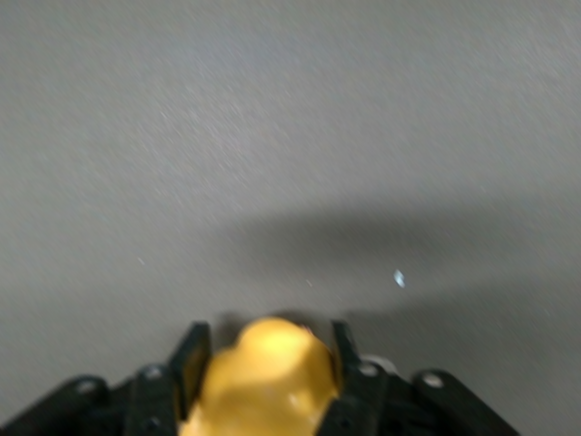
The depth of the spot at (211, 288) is 176 mm.
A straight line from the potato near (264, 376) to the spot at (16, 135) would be 164 mm long.
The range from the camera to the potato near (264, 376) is 133 mm.
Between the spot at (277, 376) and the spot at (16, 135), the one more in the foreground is the spot at (277, 376).
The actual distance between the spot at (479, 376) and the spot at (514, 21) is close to 172 mm.
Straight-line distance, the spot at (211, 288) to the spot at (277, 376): 61 mm.
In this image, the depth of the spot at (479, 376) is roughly 178 mm.
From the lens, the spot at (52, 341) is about 180 mm away.
